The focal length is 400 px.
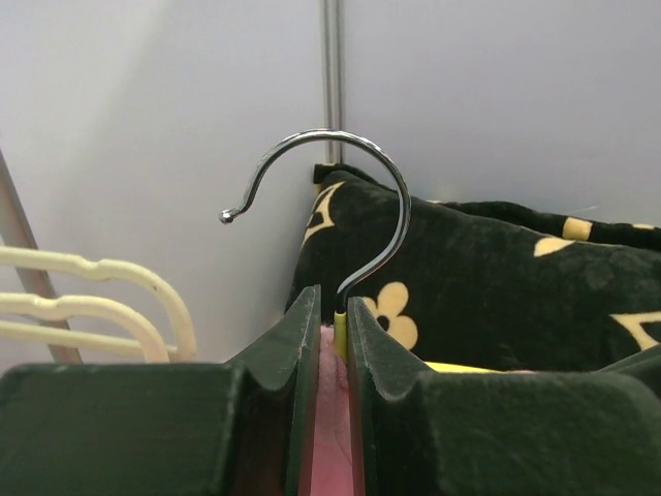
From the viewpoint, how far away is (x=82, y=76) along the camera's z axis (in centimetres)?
45.6

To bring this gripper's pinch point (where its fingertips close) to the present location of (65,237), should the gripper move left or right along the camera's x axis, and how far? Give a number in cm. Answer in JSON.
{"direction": "left", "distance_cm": 33.1}

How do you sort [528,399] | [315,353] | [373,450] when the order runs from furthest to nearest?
[315,353] → [373,450] → [528,399]

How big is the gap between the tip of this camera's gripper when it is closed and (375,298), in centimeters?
43.2

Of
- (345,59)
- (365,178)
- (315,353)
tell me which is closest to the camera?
(315,353)

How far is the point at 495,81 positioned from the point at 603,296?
0.348m

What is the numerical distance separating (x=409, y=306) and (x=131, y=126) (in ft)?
1.417

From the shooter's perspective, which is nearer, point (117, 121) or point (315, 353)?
point (315, 353)

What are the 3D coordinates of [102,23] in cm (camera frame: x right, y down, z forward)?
(-26.8, -26.2, 45.7)

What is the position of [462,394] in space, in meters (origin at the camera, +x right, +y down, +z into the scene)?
(0.010, 0.012, 0.033)

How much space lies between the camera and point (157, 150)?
0.549 metres

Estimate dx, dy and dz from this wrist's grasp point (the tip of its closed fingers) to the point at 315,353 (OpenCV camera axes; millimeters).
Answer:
(-5, 9, -40)

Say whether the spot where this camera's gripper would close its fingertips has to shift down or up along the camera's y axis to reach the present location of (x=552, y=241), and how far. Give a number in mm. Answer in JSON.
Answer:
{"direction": "up", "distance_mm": 32}

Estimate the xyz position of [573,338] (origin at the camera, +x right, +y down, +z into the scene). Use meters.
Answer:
(0.262, 0.096, 0.442)

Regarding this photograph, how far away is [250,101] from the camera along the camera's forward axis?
0.643m

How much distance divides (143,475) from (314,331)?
80 mm

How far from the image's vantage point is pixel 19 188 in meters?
0.438

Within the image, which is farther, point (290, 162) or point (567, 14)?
point (290, 162)

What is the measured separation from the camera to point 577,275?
1.543ft

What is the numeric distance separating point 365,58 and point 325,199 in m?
0.258

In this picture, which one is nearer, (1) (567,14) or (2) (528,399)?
(2) (528,399)

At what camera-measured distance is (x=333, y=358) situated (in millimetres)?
138

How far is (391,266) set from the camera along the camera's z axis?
57.6cm

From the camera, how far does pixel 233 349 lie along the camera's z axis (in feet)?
2.575

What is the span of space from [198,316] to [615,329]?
0.598 metres

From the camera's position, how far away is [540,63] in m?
0.559

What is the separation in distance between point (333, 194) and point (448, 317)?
0.313 meters
